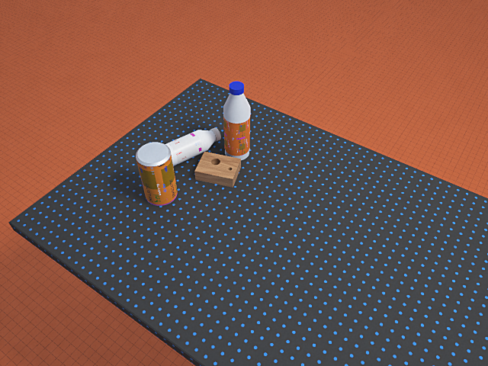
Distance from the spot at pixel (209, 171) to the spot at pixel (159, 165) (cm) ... 14.2
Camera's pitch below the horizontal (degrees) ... 47
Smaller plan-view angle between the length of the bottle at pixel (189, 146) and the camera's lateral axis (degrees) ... 35
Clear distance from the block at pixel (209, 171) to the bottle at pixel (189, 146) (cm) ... 0.9
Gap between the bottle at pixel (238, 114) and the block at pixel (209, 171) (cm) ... 1.6
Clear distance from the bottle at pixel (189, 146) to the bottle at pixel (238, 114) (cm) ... 1.5
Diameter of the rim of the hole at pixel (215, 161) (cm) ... 2.0
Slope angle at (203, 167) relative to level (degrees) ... 0
